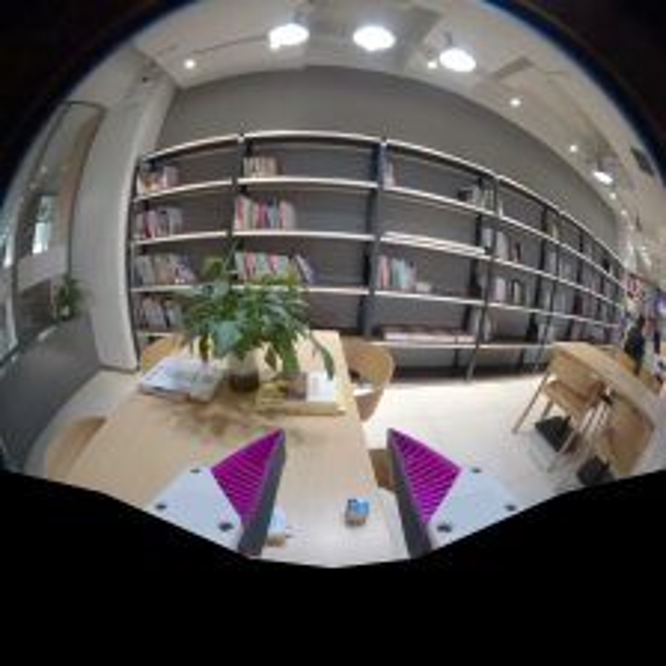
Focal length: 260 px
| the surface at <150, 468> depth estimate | 0.37 m. |
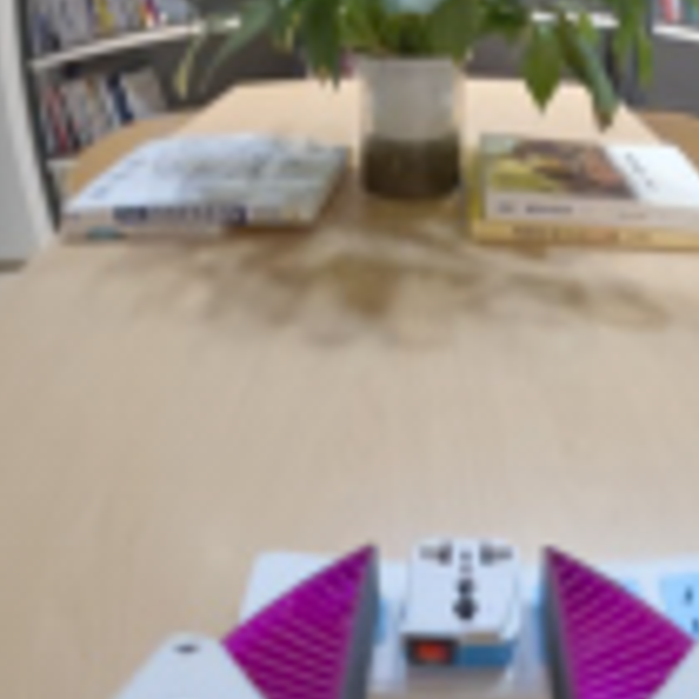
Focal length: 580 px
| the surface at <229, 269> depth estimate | 0.44 m. |
